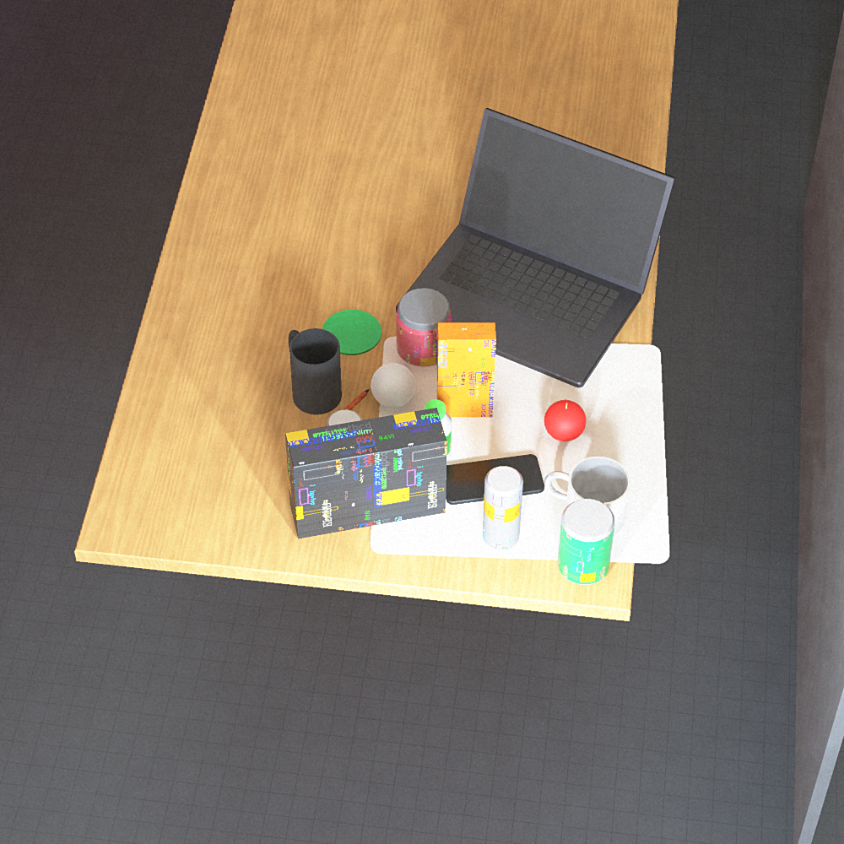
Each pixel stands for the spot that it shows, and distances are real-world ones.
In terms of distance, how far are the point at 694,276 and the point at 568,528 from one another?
144.2 cm

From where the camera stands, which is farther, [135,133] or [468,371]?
[135,133]

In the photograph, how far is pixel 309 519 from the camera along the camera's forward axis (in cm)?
297.8

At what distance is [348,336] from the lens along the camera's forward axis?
128.20 inches

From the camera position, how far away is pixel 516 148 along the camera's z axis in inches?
130.14

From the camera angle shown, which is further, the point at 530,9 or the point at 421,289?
the point at 530,9

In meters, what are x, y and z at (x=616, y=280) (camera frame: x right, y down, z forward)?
(0.307, -0.223, 3.314)

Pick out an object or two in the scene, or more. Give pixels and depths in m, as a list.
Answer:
- mug (596,485): 3.050 m
- jar (420,326): 3.147 m

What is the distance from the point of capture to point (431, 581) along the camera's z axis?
116.68 inches

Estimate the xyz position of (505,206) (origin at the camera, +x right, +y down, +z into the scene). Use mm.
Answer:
(133, -344, 3353)

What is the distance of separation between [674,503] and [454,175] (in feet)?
2.55

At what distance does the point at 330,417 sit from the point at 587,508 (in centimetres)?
38.8

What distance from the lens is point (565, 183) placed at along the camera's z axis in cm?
329.1

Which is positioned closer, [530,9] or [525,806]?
[525,806]

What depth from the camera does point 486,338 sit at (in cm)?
302.3

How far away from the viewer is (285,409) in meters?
3.17

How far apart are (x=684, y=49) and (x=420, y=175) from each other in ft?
4.49

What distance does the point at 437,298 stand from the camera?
317.9cm
